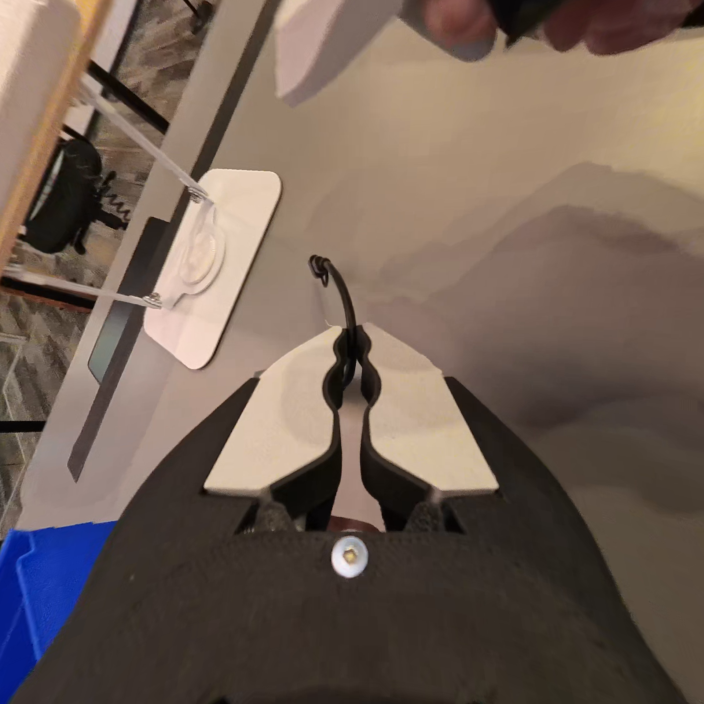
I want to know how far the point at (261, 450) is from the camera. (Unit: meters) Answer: ~0.071 m
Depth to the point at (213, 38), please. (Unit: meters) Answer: ~0.460 m
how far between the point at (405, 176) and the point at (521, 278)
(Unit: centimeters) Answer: ~12.3 cm
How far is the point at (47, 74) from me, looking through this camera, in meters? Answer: ~0.183 m
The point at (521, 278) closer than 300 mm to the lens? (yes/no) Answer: Yes
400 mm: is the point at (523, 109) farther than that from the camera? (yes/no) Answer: No
